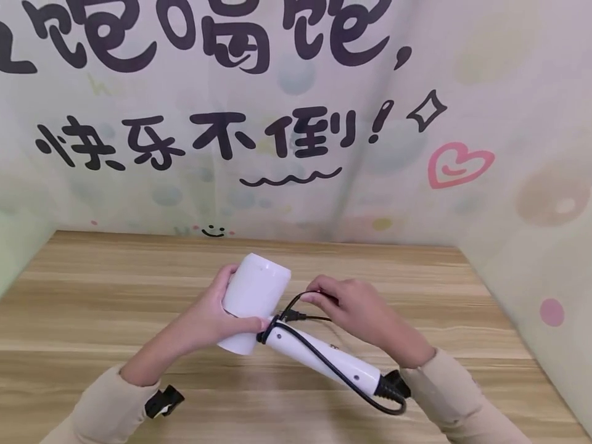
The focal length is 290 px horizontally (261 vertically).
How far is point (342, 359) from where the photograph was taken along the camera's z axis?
31.6 cm

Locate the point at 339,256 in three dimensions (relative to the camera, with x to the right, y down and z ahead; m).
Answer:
(0.105, 0.094, 0.730)

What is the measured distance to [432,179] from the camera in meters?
0.651

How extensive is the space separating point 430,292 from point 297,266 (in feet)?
0.972

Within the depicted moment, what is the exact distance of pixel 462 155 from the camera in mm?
613

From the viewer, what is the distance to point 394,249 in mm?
784

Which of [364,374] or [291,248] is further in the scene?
[291,248]

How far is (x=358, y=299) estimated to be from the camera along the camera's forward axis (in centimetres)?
34.3

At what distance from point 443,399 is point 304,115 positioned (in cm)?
43.9

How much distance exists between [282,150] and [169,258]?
14.40 inches

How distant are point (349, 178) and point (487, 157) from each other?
27.2cm

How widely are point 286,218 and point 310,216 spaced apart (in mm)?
54

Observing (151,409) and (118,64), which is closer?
(151,409)

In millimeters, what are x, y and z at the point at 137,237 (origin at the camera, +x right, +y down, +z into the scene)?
(-379, 41, 673)

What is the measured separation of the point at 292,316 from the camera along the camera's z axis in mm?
569

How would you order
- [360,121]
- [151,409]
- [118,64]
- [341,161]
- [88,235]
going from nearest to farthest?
[151,409], [118,64], [360,121], [341,161], [88,235]

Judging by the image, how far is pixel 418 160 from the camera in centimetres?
61.7

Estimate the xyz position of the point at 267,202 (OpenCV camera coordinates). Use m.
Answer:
(-0.063, -0.046, 0.629)

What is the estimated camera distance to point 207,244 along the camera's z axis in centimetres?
69.4

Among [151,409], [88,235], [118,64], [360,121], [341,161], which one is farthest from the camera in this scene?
[88,235]

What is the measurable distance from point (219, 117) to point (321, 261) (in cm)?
41.2

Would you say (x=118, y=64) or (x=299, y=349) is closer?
(x=299, y=349)

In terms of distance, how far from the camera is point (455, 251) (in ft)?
2.672
